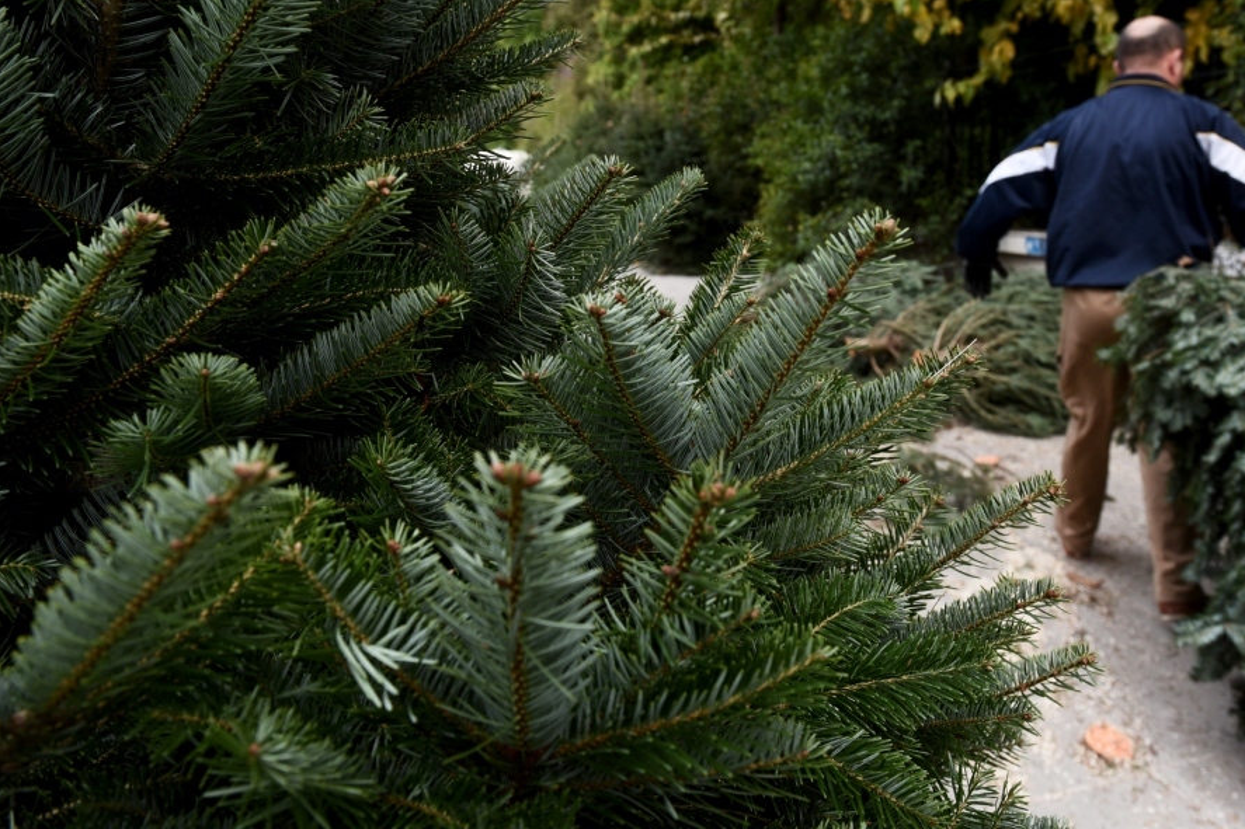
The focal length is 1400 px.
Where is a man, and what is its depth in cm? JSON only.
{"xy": [1119, 233], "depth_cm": 397.1}
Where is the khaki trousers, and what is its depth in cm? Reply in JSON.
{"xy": [1095, 446], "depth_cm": 410.2}
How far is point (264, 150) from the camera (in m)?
1.599
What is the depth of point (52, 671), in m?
1.301
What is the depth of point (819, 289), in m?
1.495
